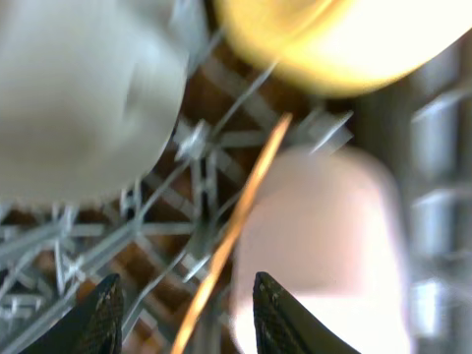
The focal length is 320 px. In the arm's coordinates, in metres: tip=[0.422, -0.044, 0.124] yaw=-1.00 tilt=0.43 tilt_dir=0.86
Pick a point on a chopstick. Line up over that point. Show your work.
Chopstick: pixel (235, 231)
Where the gripper would land: (201, 250)
Offset right in the picture ~ 0.015 m
Offset up in the picture ~ 0.005 m
Picture right, in the arm's axes = (cos(yaw), sin(yaw)) = (cos(-1.00), sin(-1.00)) = (0.540, -0.841)
Picture up, in the arm's axes = (-sin(yaw), cos(yaw)) = (0.841, 0.540)
Move = offset right * picture right + offset up * picture up = 0.015 * (0.540, -0.841) + 0.005 * (0.841, 0.540) = (0.012, -0.010) m
Goal = tip + move = (0.422, -0.044) + (0.012, -0.010) = (0.434, -0.054) m
Length of the move = sqrt(0.012**2 + (-0.010)**2) = 0.016 m
Lined up already (within 0.02 m)? 0.016 < 0.02, so yes
